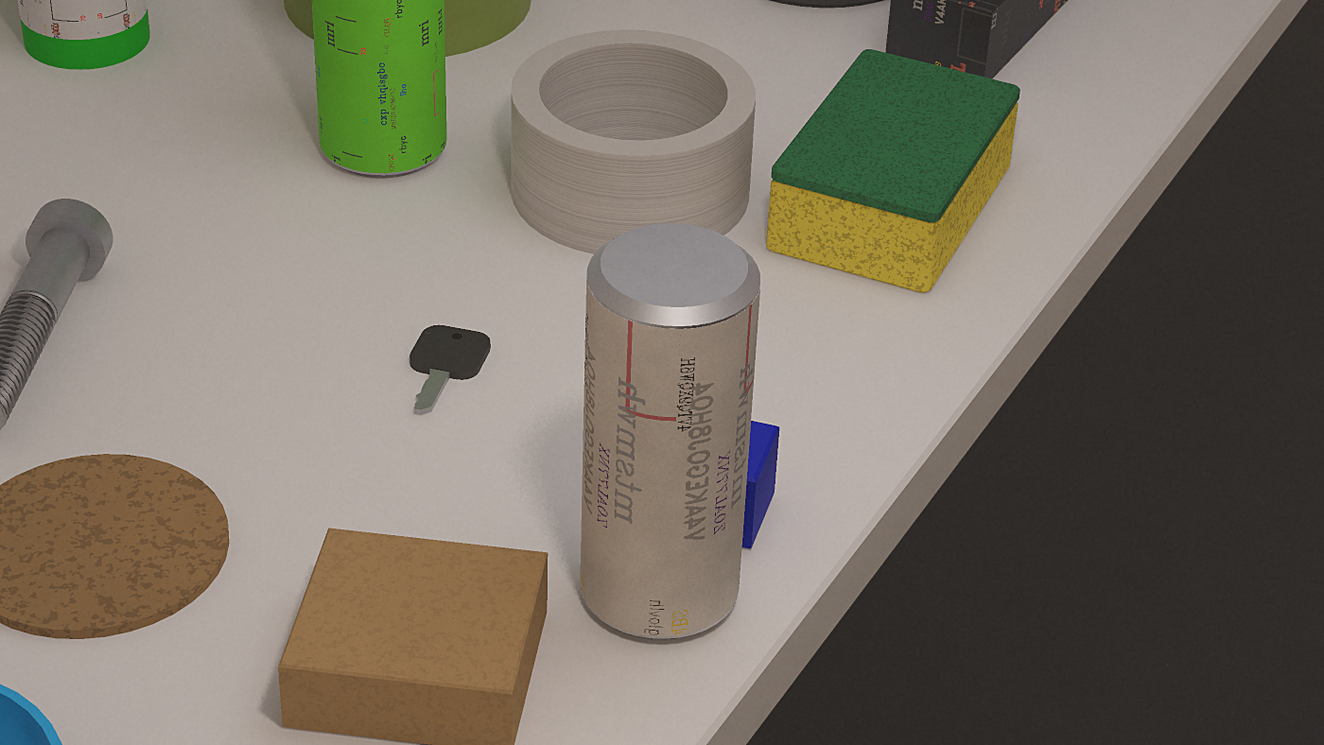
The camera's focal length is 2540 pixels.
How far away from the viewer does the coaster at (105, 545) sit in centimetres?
85 centimetres.
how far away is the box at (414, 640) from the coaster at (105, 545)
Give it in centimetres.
13 centimetres.
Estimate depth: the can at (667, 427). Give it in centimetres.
77 centimetres.
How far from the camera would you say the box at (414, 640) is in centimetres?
79 centimetres.
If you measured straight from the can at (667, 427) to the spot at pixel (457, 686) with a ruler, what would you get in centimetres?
10 centimetres.
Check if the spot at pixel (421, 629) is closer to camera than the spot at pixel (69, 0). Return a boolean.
True
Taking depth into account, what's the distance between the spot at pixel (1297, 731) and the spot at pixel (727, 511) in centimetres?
144 centimetres.
